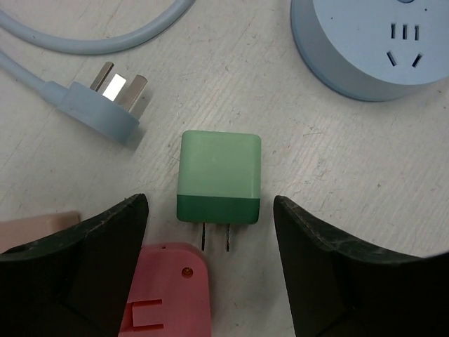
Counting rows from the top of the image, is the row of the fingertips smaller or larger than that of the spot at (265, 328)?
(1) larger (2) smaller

(2) smaller

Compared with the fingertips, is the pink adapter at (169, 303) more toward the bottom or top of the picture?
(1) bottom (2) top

(1) bottom

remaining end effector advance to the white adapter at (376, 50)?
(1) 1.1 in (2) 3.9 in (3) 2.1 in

(3) 2.1 in

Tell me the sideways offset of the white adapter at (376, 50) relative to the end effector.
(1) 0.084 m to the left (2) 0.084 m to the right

(2) 0.084 m to the right

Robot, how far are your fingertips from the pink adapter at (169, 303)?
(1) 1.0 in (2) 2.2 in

(2) 2.2 in

